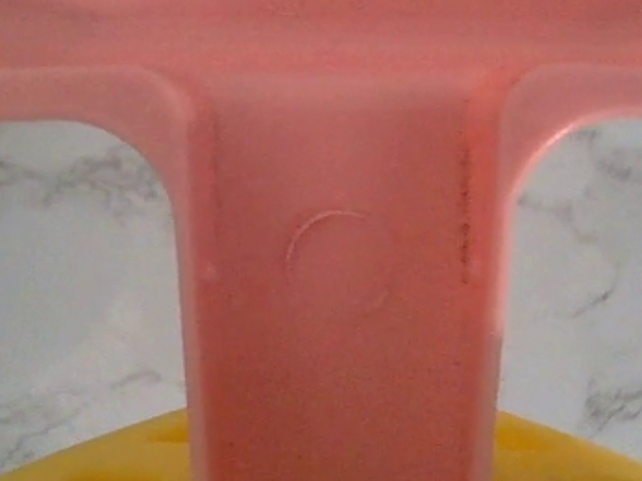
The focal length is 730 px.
Which of the spot at (354, 337) and the spot at (84, 4) is at the greater distance from the camera?

spot at (84, 4)

What's the spatial distance between the spot at (54, 54) and the spot at (84, 4)? Measure in centimetres.

0.9

If you measured straight from the spot at (209, 315) to the spot at (461, 291) with a ruler, what would you get? Measure in centimetres.

2.1

